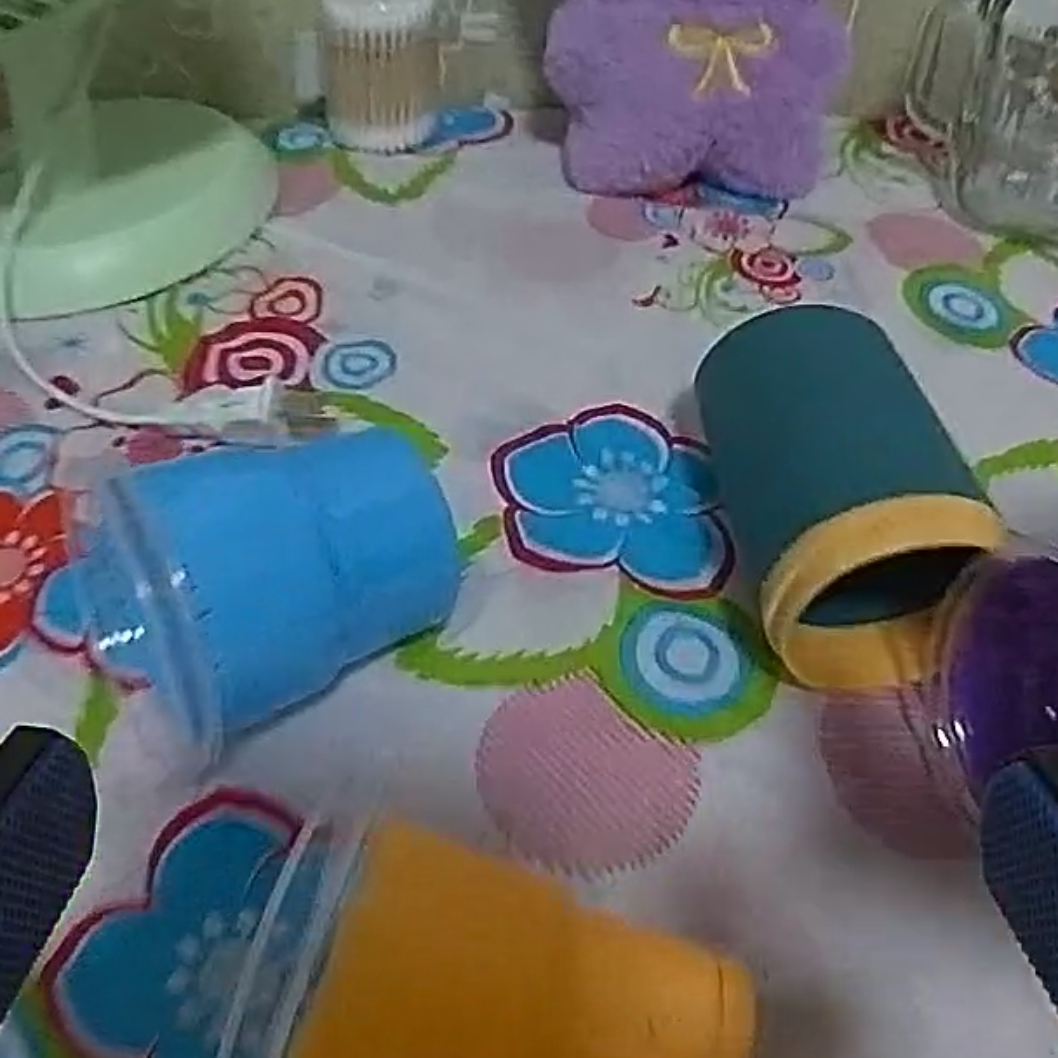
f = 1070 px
If the picture stays fixed, which way must the frame move to put the blue cup in the centre, left or right?
A: left
B: right
A: left
Does the right side of the frame lie nearer to the blue cup than the left side does?
A: yes
B: no
B: no
